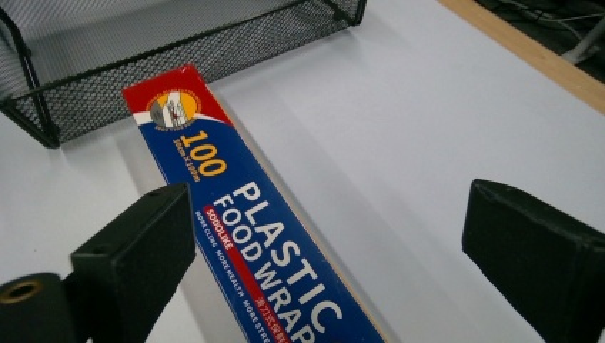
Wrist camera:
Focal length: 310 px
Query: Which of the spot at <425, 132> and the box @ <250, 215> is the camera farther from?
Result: The spot at <425, 132>
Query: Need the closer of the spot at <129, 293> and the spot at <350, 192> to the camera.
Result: The spot at <129, 293>
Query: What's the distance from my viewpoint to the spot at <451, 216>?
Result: About 229 mm
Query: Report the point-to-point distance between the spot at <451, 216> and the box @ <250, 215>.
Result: About 153 mm
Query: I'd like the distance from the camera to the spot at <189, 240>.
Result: About 87 mm
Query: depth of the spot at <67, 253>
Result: About 203 mm
